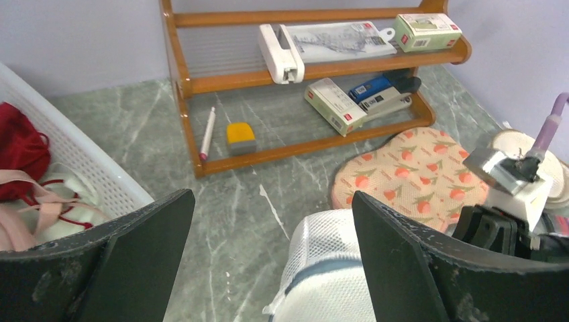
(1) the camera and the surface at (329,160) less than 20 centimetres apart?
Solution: No
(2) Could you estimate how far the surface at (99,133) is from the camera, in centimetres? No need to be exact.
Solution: 46
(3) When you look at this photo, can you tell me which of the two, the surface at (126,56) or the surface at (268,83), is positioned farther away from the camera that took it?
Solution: surface at (126,56)
